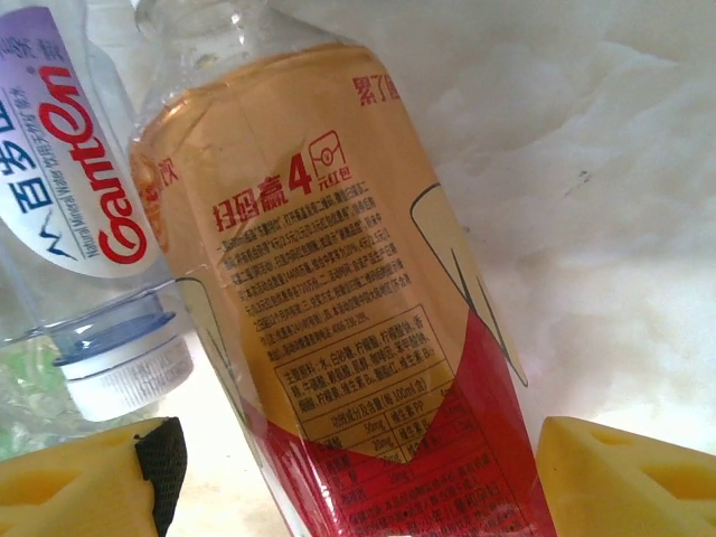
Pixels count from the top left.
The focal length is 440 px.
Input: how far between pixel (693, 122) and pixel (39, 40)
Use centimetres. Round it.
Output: 18
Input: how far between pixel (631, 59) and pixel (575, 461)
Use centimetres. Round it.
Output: 12
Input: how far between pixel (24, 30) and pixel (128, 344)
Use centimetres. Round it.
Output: 8
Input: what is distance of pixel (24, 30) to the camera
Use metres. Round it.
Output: 0.10
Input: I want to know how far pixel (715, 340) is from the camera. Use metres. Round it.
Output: 0.14
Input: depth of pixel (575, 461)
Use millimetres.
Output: 79
